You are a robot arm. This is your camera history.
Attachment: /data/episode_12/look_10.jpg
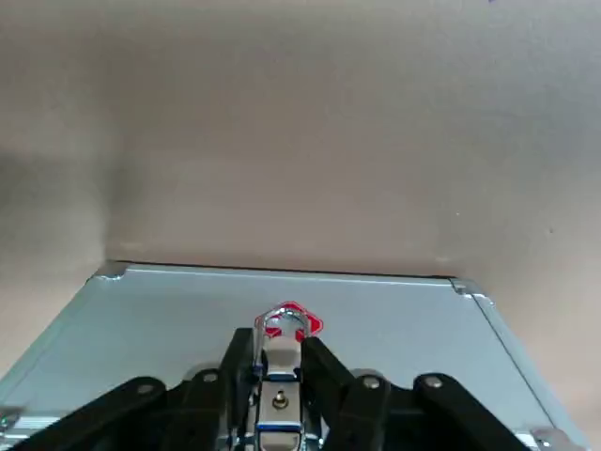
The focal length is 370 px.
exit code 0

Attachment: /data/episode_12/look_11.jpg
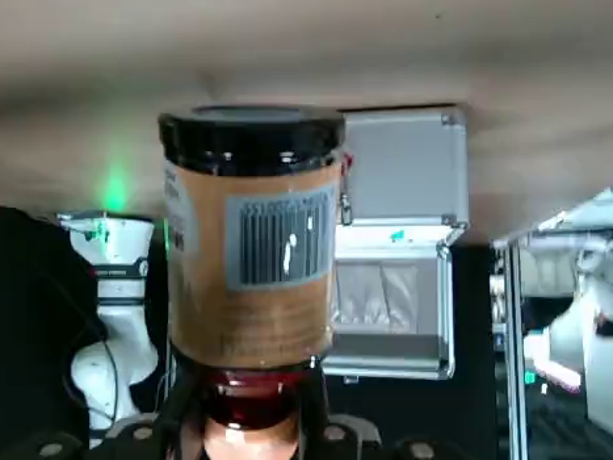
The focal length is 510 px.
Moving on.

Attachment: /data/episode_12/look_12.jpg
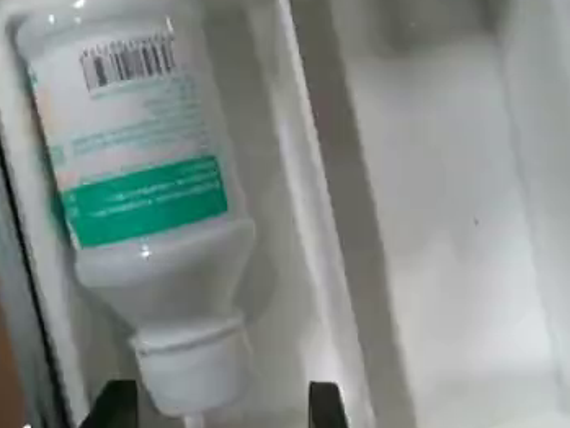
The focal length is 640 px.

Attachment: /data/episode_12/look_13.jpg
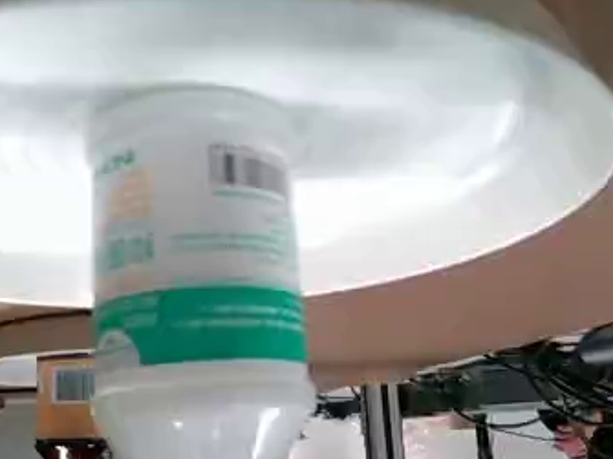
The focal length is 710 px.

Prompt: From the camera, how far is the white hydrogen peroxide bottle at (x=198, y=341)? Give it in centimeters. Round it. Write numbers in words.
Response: thirteen centimetres

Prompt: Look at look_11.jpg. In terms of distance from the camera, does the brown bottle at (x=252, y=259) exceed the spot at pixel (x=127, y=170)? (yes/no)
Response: no

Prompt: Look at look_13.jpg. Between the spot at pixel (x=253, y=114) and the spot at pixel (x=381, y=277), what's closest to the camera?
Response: the spot at pixel (x=253, y=114)

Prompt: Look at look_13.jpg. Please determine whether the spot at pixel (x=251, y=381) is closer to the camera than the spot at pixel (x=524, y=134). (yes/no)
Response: yes

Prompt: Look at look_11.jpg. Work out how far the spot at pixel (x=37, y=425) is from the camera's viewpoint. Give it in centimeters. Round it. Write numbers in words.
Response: one hundred seven centimetres

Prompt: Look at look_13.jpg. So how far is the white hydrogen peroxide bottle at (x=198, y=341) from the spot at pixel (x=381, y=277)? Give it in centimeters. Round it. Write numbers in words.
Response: twelve centimetres

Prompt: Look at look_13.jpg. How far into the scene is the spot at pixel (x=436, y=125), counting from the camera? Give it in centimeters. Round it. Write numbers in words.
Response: seventeen centimetres

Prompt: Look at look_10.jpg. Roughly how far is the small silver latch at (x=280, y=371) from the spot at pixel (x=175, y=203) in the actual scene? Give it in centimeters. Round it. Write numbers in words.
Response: twelve centimetres

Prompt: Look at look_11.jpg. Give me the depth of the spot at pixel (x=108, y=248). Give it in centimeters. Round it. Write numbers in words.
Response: one hundred sixteen centimetres

